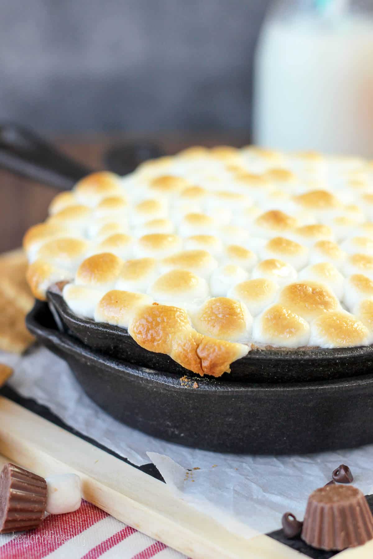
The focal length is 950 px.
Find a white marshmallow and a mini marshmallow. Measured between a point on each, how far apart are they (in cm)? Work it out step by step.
White marshmallow: at (63, 493), depth ~ 36.5 cm
Mini marshmallow: at (308, 299), depth ~ 38.0 cm
Offset across the image ~ 12.1 cm
Depth offset = 38.0 - 36.5 = 1.5 cm
Straight-line distance = sqrt(offset across the image**2 + depth offset**2) = sqrt(12.1**2 + 1.5**2) = 12.2 cm
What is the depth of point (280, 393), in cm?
36.0
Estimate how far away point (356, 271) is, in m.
0.40
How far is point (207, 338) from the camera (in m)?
0.36
